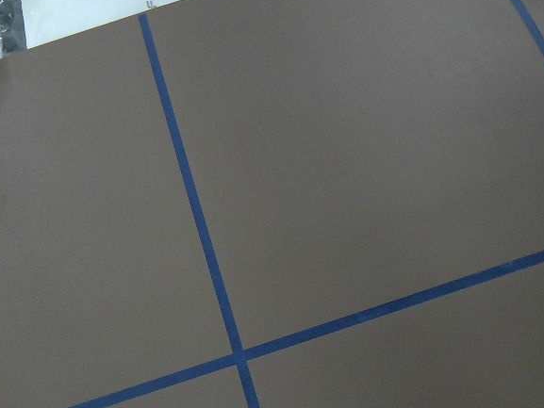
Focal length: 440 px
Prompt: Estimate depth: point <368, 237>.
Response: Roughly 42.5cm

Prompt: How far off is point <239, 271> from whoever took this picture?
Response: Roughly 42.2cm

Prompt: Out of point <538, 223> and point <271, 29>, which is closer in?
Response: Point <538, 223>

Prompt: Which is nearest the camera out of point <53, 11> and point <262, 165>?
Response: Point <262, 165>

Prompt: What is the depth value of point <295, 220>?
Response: Roughly 43.3cm

